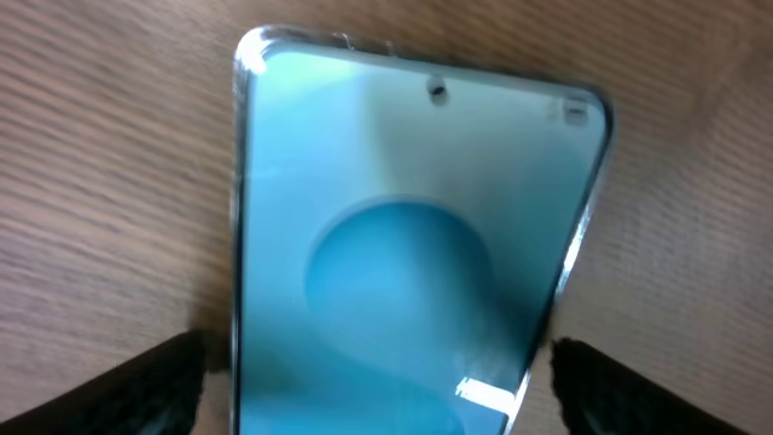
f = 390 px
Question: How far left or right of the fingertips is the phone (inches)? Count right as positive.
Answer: 0.3

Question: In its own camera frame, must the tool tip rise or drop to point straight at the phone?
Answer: up

